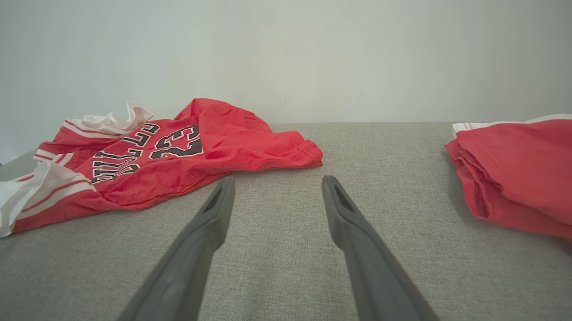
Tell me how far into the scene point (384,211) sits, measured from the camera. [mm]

~204 millimetres.

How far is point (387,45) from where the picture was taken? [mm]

~459 millimetres.

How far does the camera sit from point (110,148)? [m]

~0.316 metres.

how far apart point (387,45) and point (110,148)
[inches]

~21.7 inches.

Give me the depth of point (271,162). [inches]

~9.7 inches.

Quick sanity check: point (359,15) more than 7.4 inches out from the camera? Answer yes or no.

Yes.

